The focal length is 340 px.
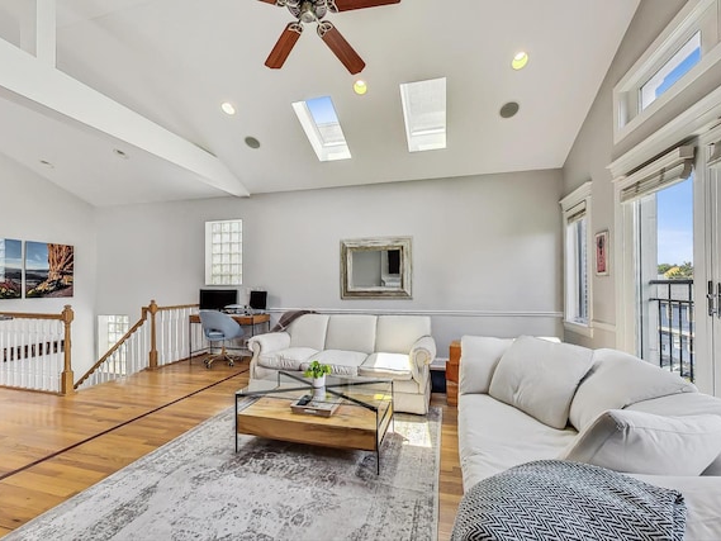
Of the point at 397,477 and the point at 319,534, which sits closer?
the point at 319,534

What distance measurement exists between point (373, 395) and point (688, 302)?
2373mm

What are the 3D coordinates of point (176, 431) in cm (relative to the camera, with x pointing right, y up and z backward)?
(-154, -135, -291)

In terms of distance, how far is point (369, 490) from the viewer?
2.05m

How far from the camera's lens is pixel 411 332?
3888mm

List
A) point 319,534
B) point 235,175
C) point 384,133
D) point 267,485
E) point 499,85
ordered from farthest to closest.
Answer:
point 235,175, point 384,133, point 499,85, point 267,485, point 319,534

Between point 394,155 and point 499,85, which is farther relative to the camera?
point 394,155

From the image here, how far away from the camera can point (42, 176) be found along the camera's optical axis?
591 cm

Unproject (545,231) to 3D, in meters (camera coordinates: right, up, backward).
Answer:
(2.49, 0.53, -4.46)

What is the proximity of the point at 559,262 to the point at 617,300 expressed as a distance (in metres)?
1.51

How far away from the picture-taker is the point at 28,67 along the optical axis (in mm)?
2764

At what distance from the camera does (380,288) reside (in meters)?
5.04

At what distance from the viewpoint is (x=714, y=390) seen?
6.54 ft

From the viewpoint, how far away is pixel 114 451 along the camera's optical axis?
2556mm

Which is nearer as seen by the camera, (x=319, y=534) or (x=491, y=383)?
(x=319, y=534)

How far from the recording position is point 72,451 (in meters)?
2.56

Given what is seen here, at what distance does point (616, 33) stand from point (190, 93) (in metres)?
4.33

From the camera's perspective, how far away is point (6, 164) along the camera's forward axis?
214 inches

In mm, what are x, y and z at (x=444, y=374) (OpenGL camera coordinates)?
(1132, -1390, -4511)

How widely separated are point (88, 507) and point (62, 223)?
6.04 m

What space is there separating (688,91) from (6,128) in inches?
297

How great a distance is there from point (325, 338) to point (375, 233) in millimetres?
1792

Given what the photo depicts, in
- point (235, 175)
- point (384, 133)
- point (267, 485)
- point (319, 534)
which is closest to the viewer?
point (319, 534)
